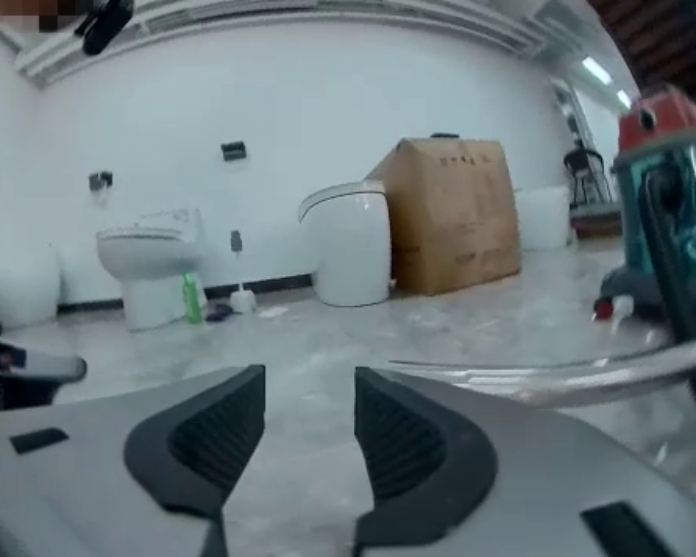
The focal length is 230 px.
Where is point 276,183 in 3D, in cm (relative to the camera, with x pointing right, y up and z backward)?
(-50.0, 68.6, -155.5)

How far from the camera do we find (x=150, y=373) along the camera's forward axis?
16.53 inches

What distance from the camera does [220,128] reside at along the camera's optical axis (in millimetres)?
1385

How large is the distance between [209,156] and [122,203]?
31.11 inches

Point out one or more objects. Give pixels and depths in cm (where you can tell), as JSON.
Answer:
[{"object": "wand", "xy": [584, 370]}, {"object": "cardboard box", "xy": [450, 216], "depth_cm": 93.2}]

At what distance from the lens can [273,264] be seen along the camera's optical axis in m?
1.61

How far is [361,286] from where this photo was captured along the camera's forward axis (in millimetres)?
937

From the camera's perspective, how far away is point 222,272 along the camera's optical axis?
1516 mm

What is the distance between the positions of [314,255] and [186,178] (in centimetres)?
121.2

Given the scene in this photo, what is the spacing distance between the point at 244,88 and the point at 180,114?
0.56 meters

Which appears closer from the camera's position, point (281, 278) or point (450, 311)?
point (450, 311)

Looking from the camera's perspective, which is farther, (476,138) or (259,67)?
(476,138)

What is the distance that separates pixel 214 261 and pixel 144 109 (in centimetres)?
144.1

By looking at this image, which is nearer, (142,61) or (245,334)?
(245,334)

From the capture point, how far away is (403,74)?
1.76m

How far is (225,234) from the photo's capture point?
1.49m

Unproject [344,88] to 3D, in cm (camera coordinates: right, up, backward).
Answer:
(2.6, 158.2, -161.9)

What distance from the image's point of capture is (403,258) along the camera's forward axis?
1.09 meters
